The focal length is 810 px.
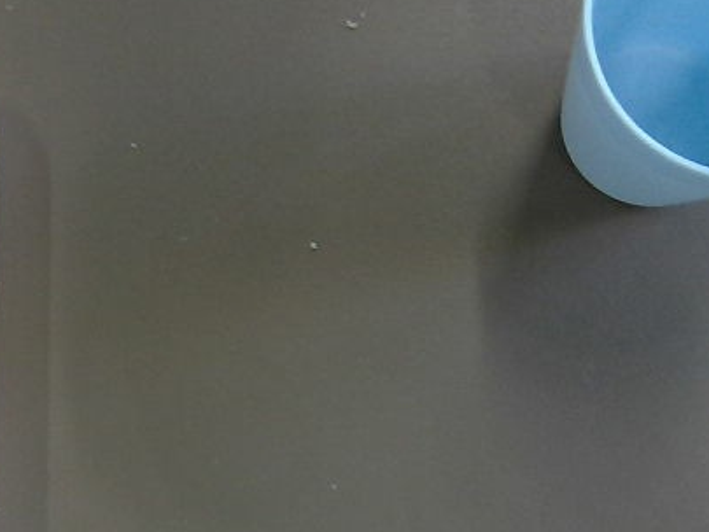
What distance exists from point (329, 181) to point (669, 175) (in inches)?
4.52

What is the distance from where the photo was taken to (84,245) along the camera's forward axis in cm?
28.2

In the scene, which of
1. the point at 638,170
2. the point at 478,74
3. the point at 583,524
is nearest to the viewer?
the point at 638,170

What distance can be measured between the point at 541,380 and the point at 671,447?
0.04 meters

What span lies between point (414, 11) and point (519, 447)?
152 millimetres

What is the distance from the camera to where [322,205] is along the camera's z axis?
27.8 cm

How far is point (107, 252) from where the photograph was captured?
0.921 feet

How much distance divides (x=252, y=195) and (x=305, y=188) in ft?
0.06

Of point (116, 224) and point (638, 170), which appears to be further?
point (116, 224)

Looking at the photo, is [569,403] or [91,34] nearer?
[569,403]

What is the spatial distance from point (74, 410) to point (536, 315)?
0.527ft

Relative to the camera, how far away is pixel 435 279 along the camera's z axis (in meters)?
0.27

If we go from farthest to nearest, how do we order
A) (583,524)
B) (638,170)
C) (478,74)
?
1. (478,74)
2. (583,524)
3. (638,170)

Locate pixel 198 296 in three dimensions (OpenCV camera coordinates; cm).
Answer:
(-5.4, 1.1, 27.7)

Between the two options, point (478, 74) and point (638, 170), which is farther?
point (478, 74)

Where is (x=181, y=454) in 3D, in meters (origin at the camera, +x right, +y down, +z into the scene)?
(-0.059, 0.064, 0.270)

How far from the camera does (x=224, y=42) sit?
0.29m

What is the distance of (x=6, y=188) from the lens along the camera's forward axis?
0.939 feet

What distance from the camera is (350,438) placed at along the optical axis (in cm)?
26.7

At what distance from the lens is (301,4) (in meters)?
0.29

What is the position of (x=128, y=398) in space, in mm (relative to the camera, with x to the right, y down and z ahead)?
(-78, 46, 274)

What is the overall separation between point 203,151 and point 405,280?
3.29 inches

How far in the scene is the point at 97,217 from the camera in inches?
11.13
